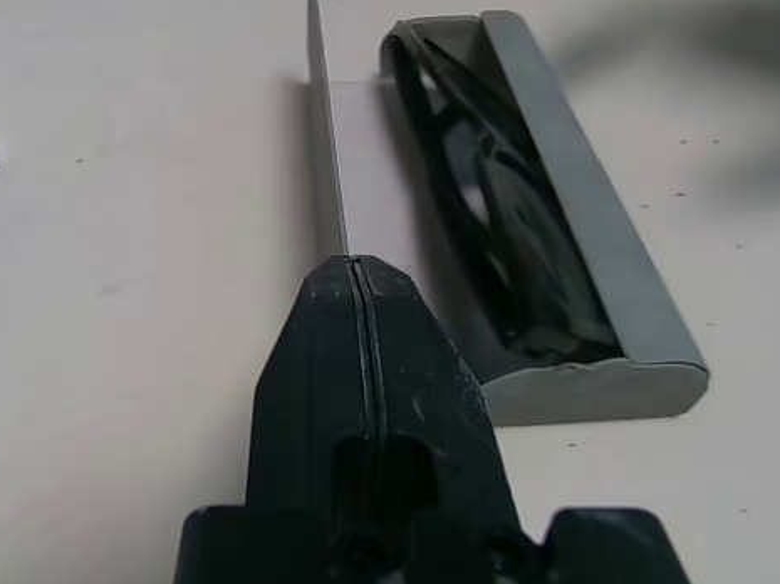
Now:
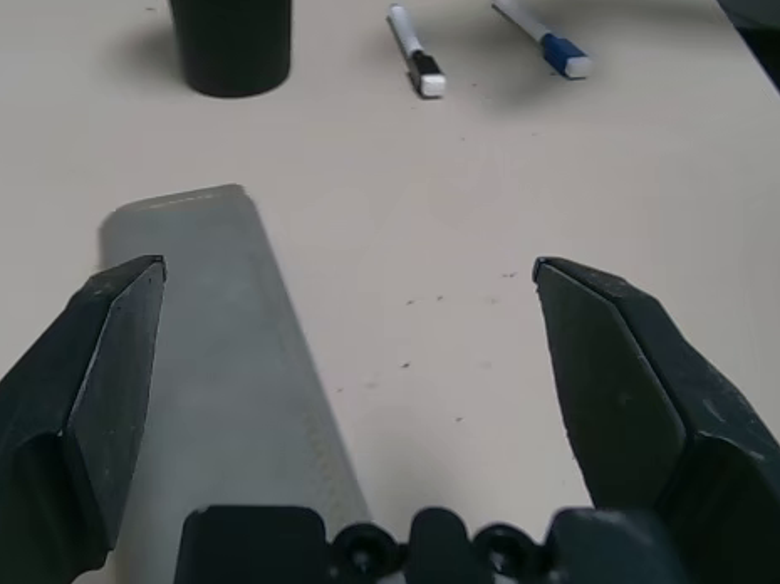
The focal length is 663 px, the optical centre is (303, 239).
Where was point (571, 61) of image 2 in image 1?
out of view
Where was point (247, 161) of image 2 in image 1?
[500, 2]
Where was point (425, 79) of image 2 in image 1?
out of view
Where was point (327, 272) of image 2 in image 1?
[588, 107]
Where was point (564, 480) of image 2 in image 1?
out of view
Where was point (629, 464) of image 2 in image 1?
on the gripper
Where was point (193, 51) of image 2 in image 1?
out of view
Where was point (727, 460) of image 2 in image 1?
on the gripper
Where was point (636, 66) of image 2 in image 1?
out of view
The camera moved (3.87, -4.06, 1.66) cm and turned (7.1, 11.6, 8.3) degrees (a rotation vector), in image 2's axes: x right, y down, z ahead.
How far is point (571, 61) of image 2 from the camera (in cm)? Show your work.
Same point in image 1: out of view, so can't triangulate
Depth by eye: about 34.9 cm
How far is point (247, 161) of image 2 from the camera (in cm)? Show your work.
Same point in image 1: (500, 2)
Lens distortion: small
Without the rotation = (500, 2) rotated by (-7.1, -11.6, -8.3) degrees = (329, 83)
Disparity in x = 329 - 247 = 82 px
Pixels from centre = 329 - 303 = 26 px
Depth = (focal length * move right - pixels from centre * move ahead) / disparity = (663 * 3.87 - 26 * 1.66) / 82 = (2565.81 - 43.16) / 82 = 2522.65 / 82 = 30.8 cm
